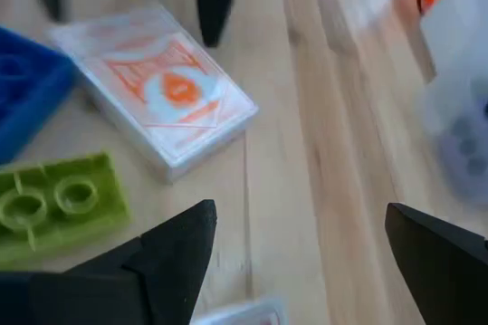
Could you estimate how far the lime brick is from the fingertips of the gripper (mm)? 96 mm
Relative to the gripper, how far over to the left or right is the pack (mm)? Left 72 mm
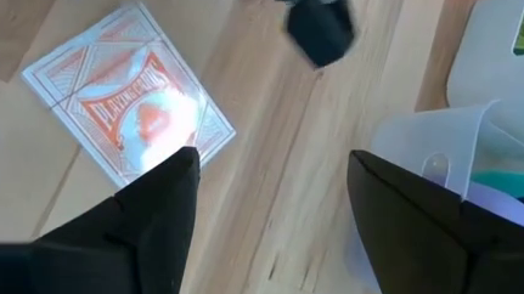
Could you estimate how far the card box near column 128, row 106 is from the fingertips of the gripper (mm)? 128 mm
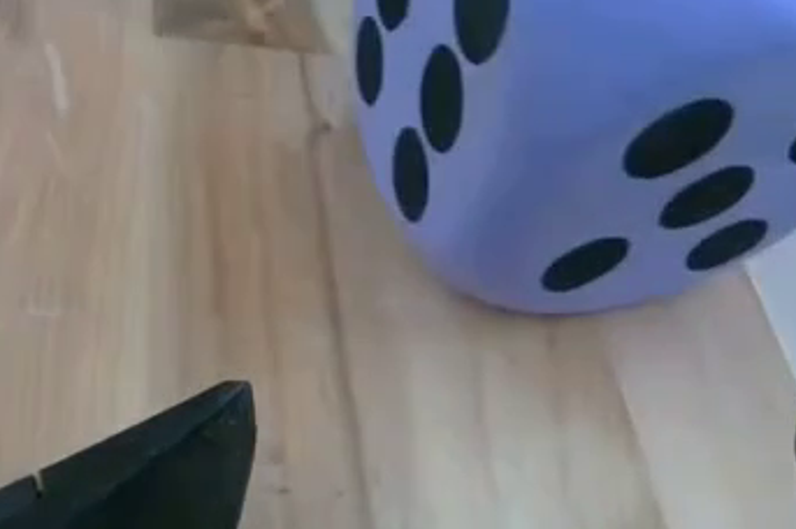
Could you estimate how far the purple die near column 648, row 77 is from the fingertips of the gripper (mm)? 49 mm
